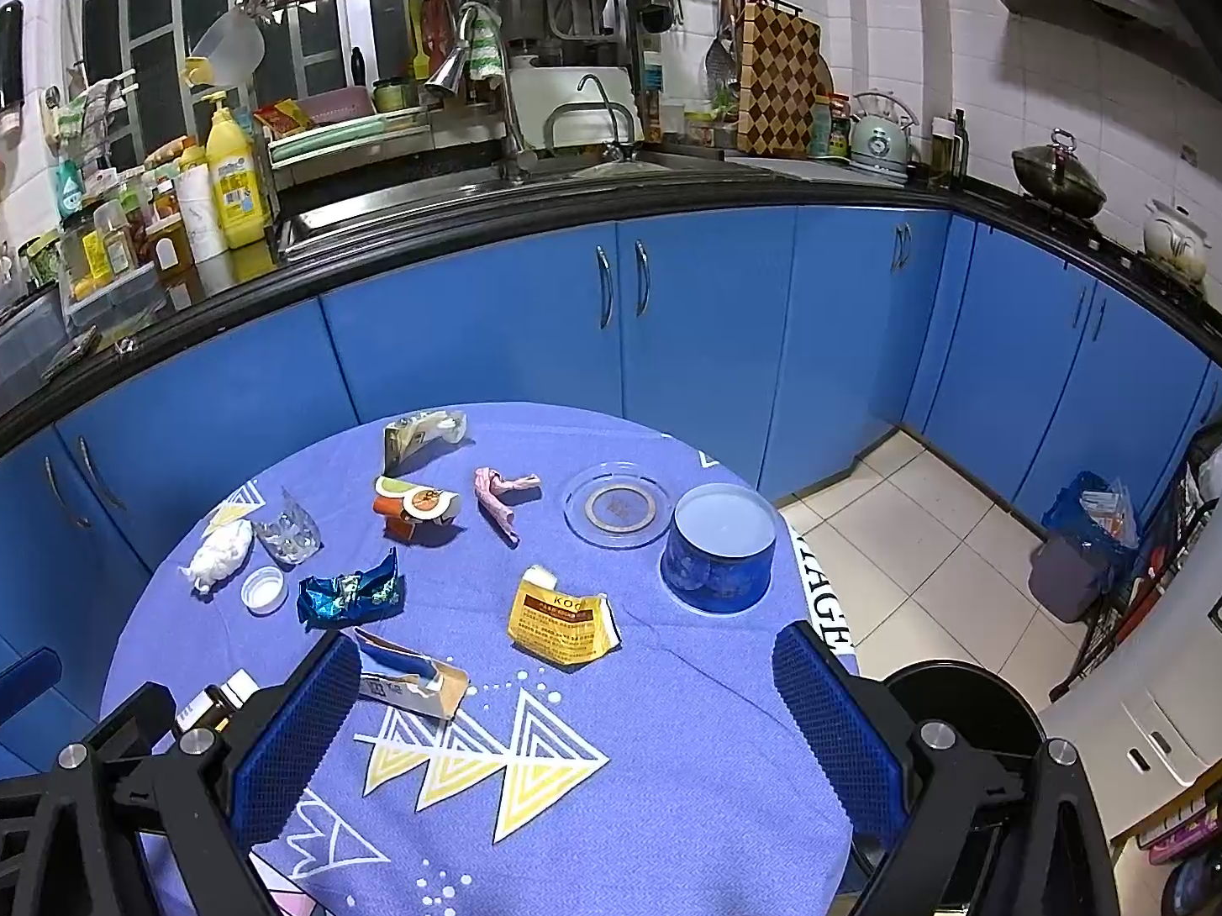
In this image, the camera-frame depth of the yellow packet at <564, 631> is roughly 29.5 centimeters.
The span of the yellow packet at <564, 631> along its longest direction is 7.0 centimeters.
